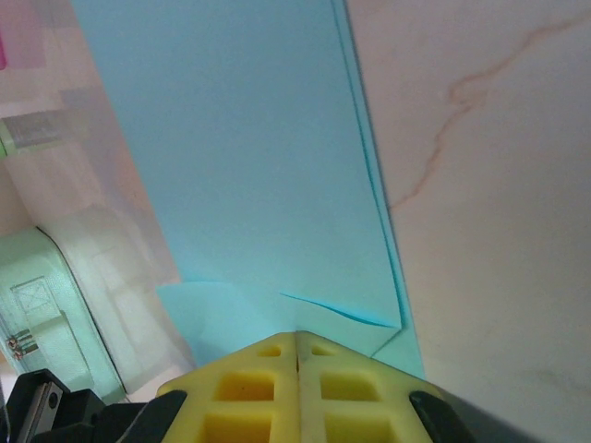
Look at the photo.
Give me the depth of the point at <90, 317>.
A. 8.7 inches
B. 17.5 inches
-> B.
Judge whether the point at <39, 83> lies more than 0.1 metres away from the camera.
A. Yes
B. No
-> A.
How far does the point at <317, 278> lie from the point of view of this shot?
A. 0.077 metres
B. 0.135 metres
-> A.
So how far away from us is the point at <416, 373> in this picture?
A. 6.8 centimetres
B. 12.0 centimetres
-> A.
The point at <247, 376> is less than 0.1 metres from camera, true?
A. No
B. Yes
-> B.
